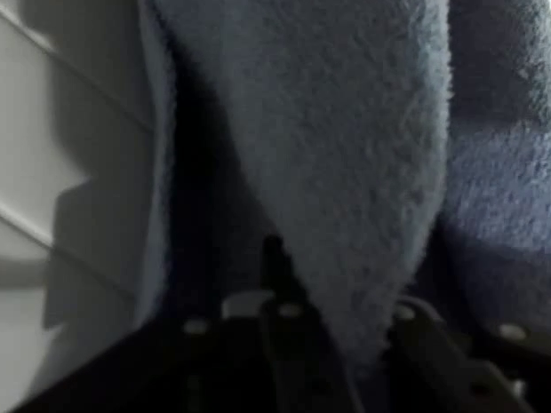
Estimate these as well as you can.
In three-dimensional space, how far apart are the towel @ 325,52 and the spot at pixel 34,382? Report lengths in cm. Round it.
~11 cm
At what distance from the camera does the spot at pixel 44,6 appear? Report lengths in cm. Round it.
It's 22 cm away.
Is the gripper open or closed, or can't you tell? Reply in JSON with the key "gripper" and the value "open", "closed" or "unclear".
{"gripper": "unclear"}
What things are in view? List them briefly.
a towel, a dark gripper, a pale surface with lines
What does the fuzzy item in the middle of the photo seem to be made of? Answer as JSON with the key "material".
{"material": "fabric"}
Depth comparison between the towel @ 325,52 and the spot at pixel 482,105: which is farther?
That's the spot at pixel 482,105.
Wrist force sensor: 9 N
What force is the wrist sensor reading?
9 N
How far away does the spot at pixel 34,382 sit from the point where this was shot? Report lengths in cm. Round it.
It's about 16 cm away.
